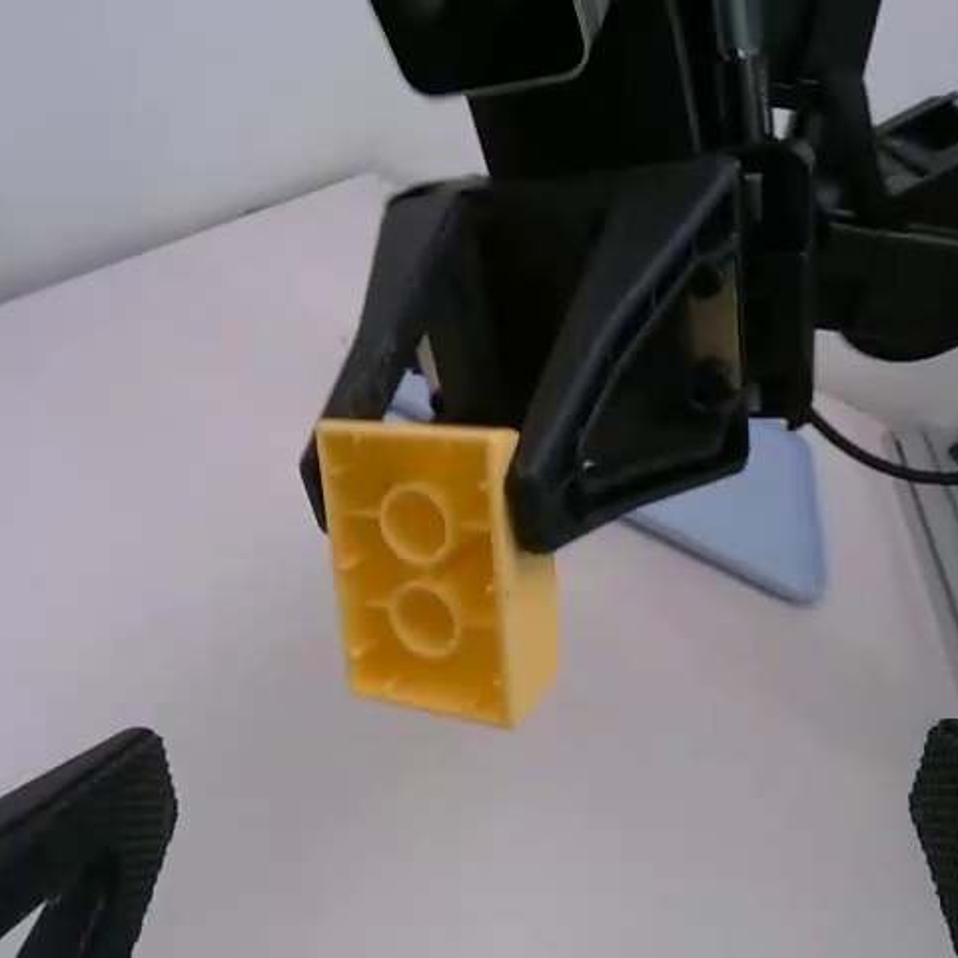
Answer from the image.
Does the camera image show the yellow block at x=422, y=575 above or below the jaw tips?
Above
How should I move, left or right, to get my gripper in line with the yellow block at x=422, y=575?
Left
